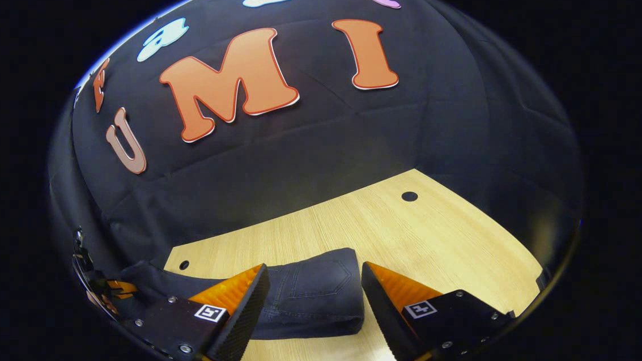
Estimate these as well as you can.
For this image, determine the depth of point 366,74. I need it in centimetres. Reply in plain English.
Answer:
Its depth is about 43 cm.
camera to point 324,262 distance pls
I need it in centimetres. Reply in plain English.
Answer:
That's 38 cm.
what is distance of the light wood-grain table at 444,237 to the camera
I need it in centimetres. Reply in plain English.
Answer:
36 cm, roughly.
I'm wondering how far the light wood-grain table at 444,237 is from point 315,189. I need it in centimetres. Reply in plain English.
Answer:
~44 cm
